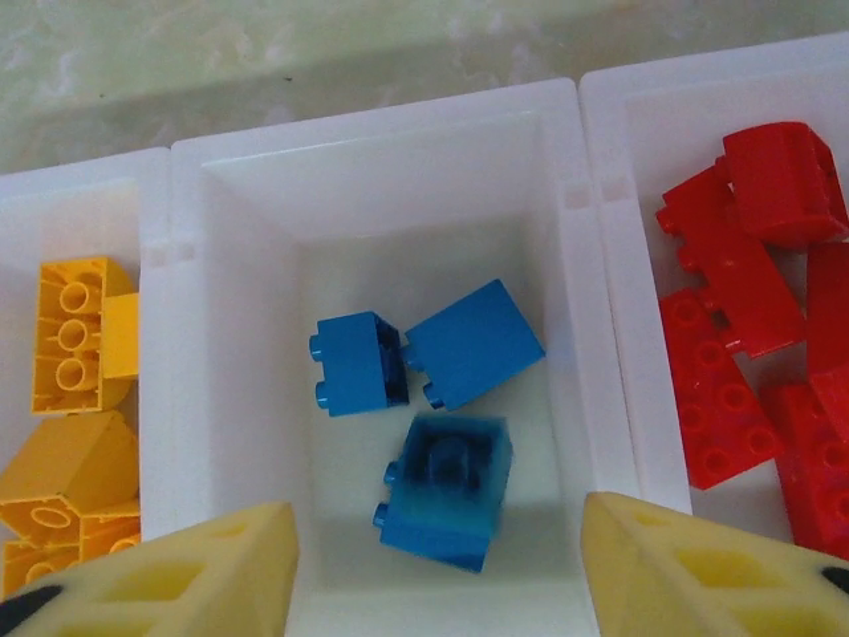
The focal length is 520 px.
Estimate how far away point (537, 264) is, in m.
0.190
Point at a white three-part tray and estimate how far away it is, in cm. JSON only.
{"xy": [584, 266], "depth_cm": 13.4}
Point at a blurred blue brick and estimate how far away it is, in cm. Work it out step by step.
Pixel: (445, 491)
Edges: (426, 557), (465, 416)
Apparent size = sqrt((465 - 426)**2 + (557 - 416)**2) = 146 px
True size ~ 5.2 cm
Depth = focal length * true size / apparent size = 520 * 5.2 / 146 = 18.5 cm
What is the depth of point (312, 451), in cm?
21.1
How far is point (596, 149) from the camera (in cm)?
13.8
